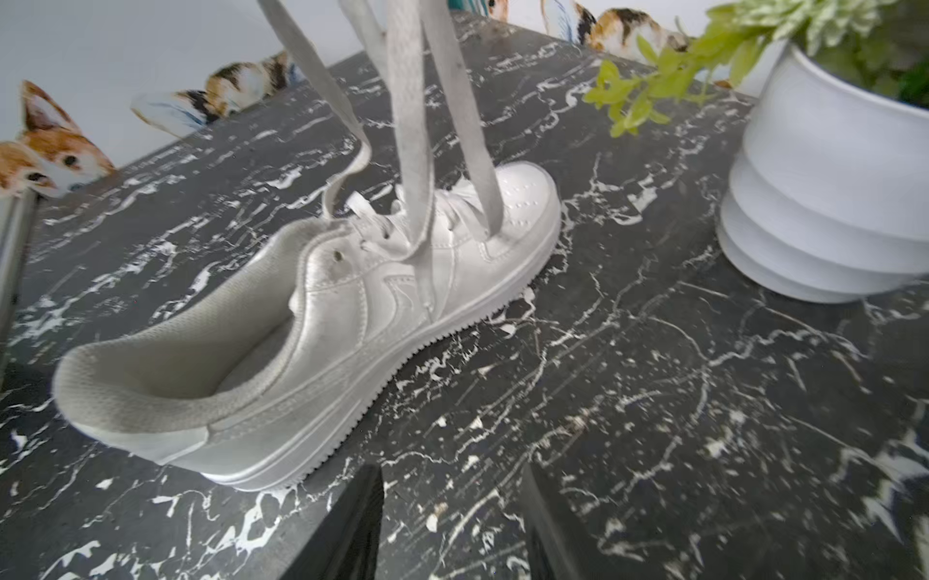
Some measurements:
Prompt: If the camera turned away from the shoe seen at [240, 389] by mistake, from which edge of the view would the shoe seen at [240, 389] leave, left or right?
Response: Left

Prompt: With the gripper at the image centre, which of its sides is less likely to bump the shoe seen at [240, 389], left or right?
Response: Right

